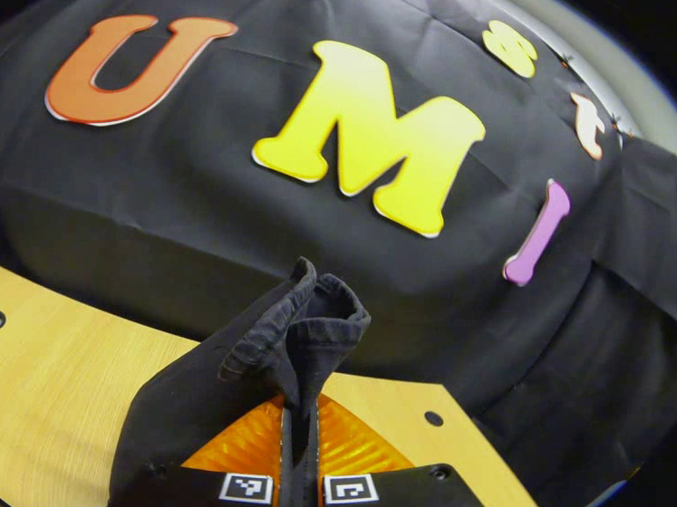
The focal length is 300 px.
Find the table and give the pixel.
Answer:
(28, 375)

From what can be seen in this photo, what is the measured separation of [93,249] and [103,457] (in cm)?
36.0

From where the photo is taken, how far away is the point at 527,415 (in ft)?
1.958

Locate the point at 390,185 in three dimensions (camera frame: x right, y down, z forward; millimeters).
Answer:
(87, -129, 464)

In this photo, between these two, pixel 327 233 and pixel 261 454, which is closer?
pixel 261 454

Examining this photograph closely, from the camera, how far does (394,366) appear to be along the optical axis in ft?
1.923

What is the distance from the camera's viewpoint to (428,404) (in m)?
0.539

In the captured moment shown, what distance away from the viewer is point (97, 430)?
0.179 meters

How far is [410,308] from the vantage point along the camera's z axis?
545mm

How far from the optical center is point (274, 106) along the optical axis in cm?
38.3

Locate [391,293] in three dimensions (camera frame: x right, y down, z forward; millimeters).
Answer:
(101, 84, 530)

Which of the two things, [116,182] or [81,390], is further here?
[116,182]

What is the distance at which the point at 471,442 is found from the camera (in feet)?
1.456

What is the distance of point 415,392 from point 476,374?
0.242 m

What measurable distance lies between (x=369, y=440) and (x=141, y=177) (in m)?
0.457

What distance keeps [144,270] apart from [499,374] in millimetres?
945

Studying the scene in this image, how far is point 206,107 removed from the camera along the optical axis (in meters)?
0.355

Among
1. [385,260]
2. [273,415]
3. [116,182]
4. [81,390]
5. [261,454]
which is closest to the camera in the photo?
[261,454]
